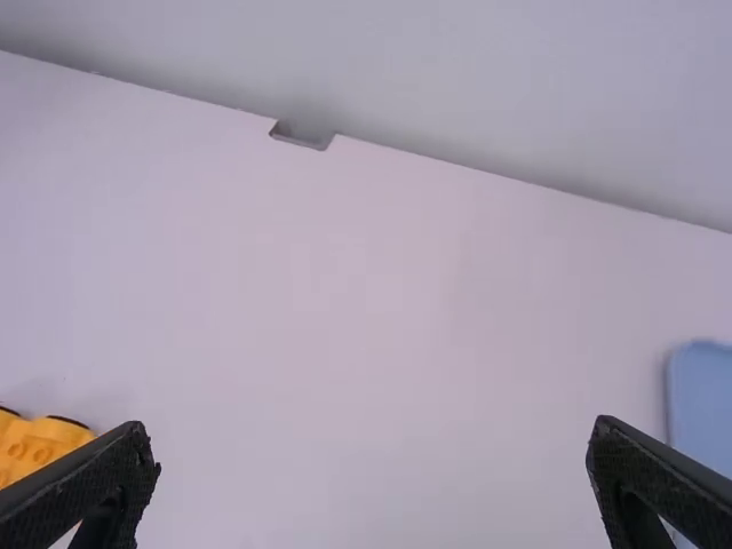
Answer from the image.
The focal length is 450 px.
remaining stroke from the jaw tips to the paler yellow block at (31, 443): 12 cm
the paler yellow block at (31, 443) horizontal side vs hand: Left
